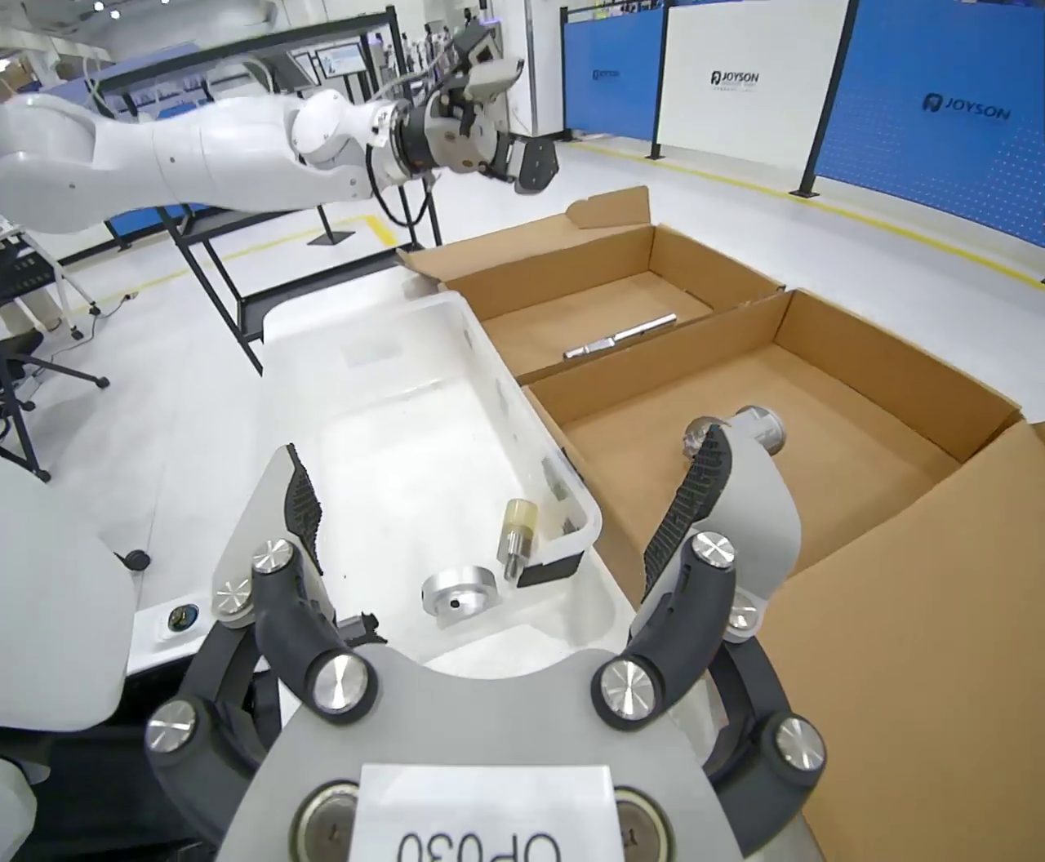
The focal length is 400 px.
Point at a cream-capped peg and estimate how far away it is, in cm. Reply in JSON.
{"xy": [515, 534], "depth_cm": 29.0}
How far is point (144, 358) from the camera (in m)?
2.02
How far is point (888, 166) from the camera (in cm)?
205.1
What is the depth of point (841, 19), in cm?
192.3
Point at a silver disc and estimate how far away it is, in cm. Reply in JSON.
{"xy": [460, 593], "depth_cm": 26.4}
